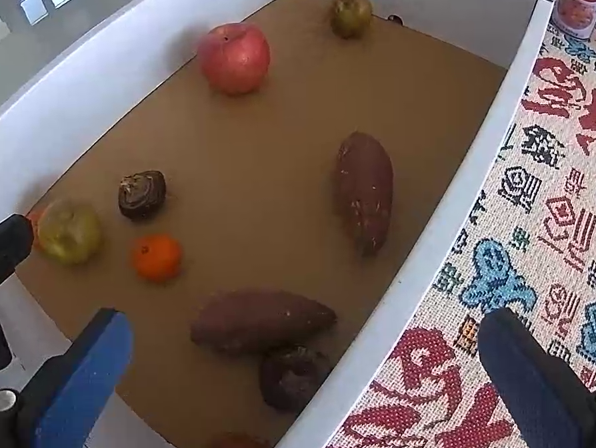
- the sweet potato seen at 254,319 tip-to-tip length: 8.8 centimeters
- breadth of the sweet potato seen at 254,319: 3.8 centimeters
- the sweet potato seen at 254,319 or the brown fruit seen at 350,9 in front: the sweet potato
